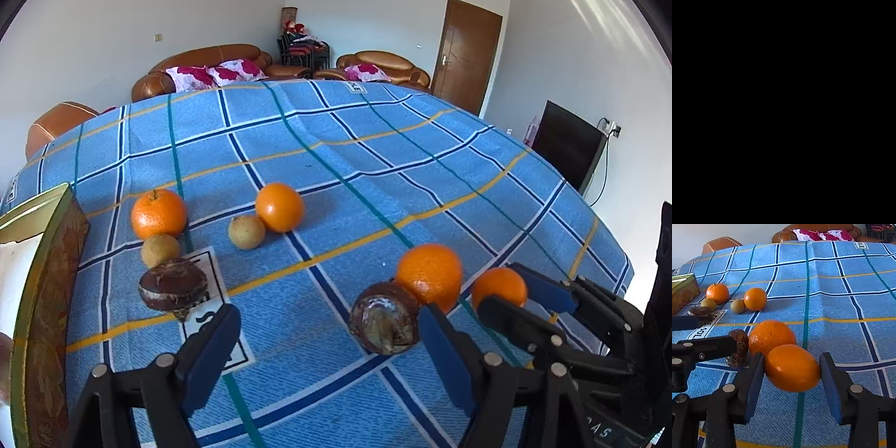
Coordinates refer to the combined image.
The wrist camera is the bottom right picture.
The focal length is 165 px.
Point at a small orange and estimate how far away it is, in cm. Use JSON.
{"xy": [792, 367], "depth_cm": 10.3}
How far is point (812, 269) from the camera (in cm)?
37.5
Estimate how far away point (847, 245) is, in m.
0.40
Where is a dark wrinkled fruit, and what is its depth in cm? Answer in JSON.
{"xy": [738, 348], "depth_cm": 14.3}
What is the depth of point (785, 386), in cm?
10.4
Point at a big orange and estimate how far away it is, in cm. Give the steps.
Position in the image: (771, 335)
Edges: (748, 345), (790, 328)
Span in the image = √((790 - 748)² + (345 - 328)²) = 45 px
Physical span ≈ 4.2 cm
Distance = focal length · physical span / span in the image = 165 · 4.2 / 45 = 15.4 cm
